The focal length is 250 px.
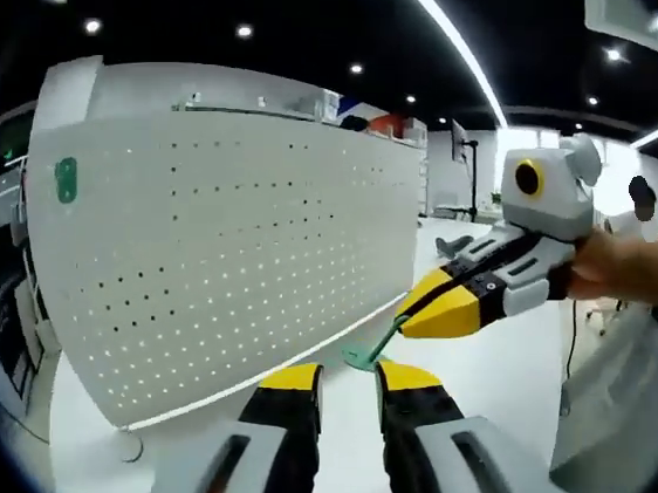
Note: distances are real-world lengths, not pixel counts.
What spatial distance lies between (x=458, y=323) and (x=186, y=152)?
28.8cm

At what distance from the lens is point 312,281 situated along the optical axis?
0.382m

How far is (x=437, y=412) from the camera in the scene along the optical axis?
5.6 cm

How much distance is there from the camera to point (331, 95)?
269.4 cm

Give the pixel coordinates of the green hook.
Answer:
[374, 354]

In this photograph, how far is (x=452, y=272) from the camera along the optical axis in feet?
0.499

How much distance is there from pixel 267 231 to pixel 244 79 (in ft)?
10.073

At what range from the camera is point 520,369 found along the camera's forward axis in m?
0.282

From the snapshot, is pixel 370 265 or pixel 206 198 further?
pixel 370 265

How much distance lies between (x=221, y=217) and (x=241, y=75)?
121.54 inches

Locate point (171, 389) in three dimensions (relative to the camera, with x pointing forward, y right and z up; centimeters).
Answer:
(23.6, -21.0, -18.5)

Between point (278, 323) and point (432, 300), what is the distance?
259mm

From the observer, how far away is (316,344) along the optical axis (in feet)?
1.361

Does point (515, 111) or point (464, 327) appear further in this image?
point (515, 111)

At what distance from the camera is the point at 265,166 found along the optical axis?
0.961 ft

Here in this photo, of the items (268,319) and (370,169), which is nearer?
(268,319)

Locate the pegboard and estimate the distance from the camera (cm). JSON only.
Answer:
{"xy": [233, 254], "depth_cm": 28.6}

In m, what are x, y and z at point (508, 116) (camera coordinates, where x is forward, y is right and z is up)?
(3.762, 3.845, 2.864)

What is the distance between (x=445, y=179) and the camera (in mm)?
4969
